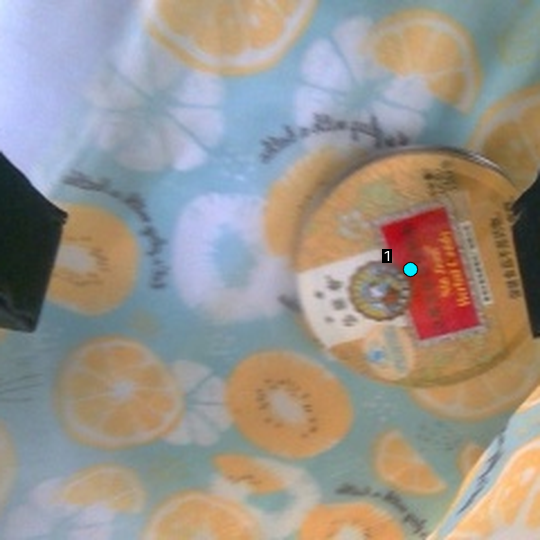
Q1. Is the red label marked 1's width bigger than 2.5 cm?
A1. No

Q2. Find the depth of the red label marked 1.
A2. Approx. 13.3 cm

